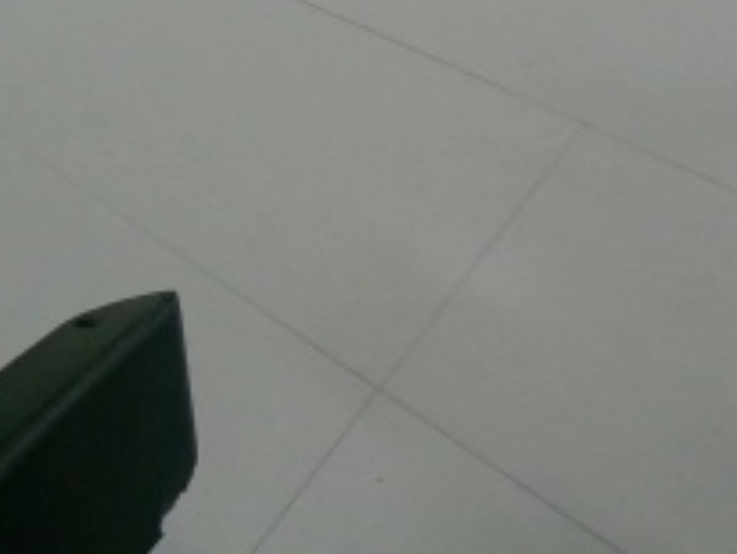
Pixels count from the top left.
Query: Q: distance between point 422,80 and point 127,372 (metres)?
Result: The distance from point 422,80 to point 127,372 is 0.174 metres.
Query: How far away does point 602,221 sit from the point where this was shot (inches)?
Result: Point 602,221 appears at a camera distance of 7.8 inches.
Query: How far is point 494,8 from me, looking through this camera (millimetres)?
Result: Measured from the camera, point 494,8 is 244 millimetres away.
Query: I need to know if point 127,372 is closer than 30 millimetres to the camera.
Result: nope
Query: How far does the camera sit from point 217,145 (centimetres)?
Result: Seen from the camera, point 217,145 lies at a depth of 24.7 centimetres.
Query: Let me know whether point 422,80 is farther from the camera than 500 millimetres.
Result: nope
